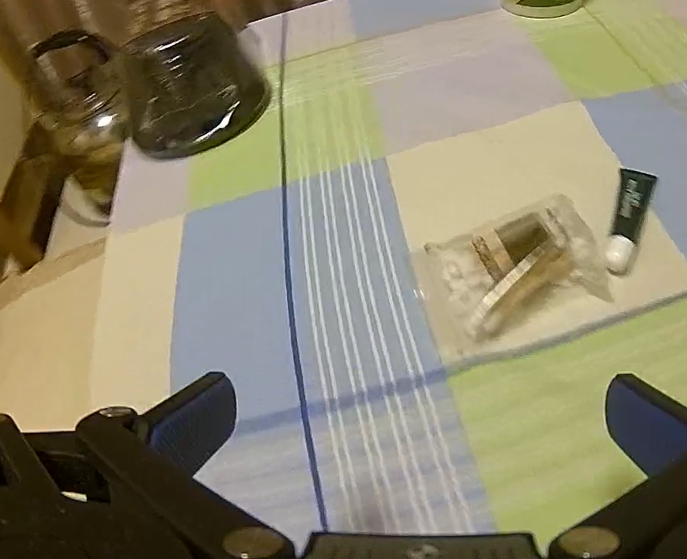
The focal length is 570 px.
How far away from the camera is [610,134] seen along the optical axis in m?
0.343

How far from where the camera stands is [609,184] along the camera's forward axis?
0.318 metres

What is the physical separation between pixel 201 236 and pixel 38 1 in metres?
1.283

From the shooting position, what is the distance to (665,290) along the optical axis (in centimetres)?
26.4

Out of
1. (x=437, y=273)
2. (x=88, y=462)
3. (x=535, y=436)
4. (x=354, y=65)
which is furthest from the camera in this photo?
(x=354, y=65)

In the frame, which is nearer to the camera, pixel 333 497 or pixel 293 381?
pixel 333 497

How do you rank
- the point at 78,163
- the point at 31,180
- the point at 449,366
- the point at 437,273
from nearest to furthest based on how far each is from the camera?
1. the point at 449,366
2. the point at 437,273
3. the point at 78,163
4. the point at 31,180

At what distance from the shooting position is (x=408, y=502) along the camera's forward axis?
237 mm

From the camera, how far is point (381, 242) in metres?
0.335

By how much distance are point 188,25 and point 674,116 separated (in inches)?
14.38

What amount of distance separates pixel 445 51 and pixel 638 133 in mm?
185

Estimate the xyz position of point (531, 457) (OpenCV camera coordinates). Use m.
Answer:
(0.080, 0.080, 0.234)

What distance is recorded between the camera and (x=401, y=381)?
27.6 cm

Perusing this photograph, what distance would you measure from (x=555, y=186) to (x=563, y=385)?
0.438 feet

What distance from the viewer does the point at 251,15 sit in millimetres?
1394

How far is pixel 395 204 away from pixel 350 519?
192 millimetres

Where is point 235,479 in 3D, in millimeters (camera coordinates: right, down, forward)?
(-55, 97, 266)

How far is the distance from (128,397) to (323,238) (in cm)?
15.1

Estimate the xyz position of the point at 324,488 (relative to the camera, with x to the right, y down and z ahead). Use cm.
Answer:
(-1.1, 9.6, 25.2)

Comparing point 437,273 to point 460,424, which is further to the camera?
point 437,273

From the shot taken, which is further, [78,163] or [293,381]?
[78,163]

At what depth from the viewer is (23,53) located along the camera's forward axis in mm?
1295

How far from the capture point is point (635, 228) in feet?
0.943
